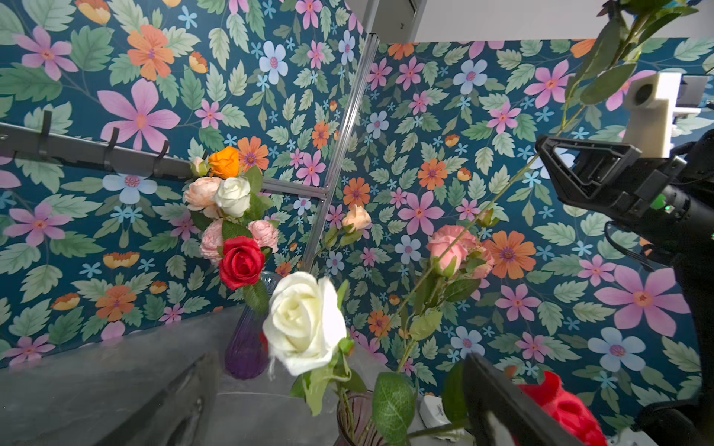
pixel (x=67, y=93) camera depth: 408mm
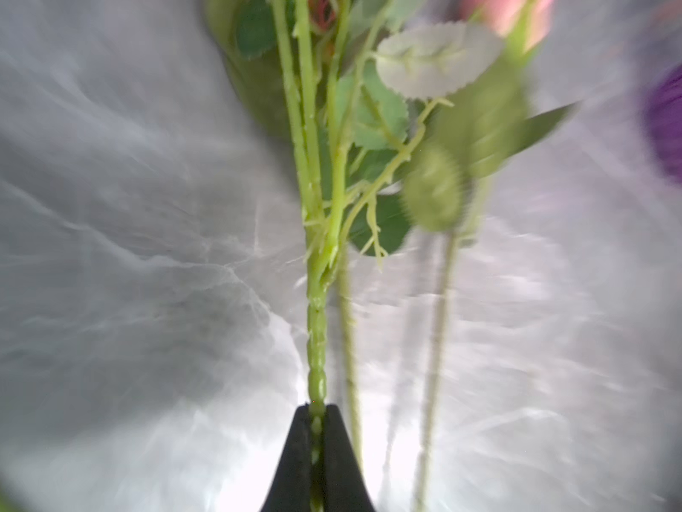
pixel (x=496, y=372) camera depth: 184mm
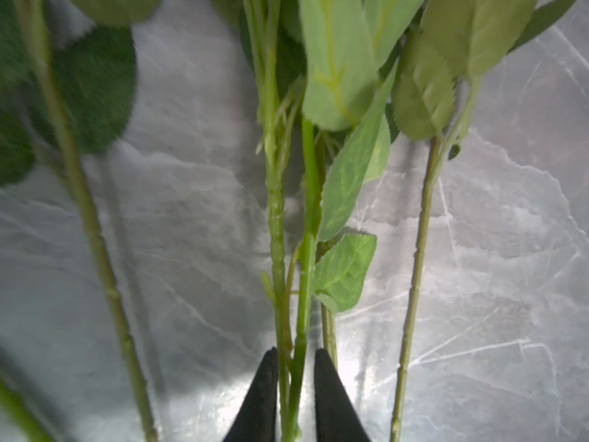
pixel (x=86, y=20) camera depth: 98mm
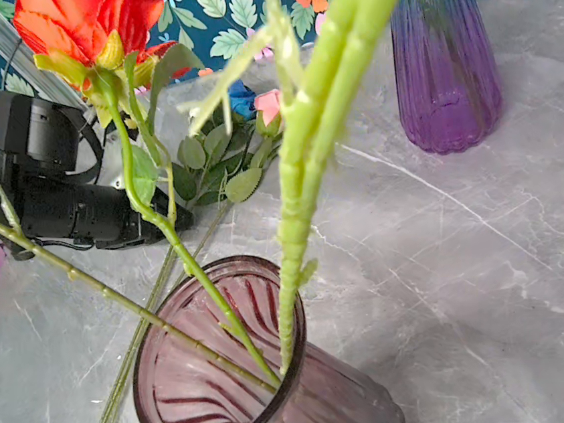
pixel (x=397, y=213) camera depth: 475mm
